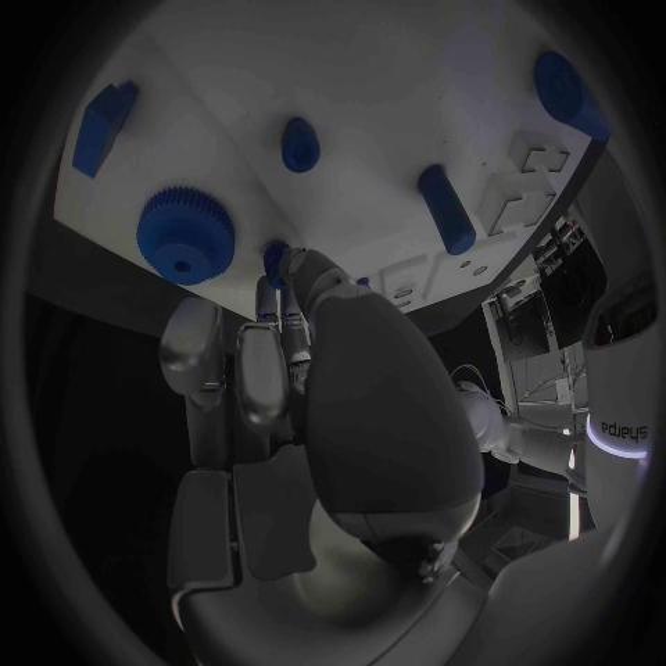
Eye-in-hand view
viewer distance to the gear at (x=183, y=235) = 2.9 in.
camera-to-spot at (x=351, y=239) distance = 4.6 in.
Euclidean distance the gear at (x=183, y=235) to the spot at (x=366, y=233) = 4.3 in.
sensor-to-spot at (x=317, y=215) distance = 3.7 in.
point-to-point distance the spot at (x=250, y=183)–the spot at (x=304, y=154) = 1.8 in.
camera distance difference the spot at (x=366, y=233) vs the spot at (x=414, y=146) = 2.0 in.
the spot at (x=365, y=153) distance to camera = 2.6 in.
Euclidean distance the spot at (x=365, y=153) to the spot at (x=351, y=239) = 2.0 in.
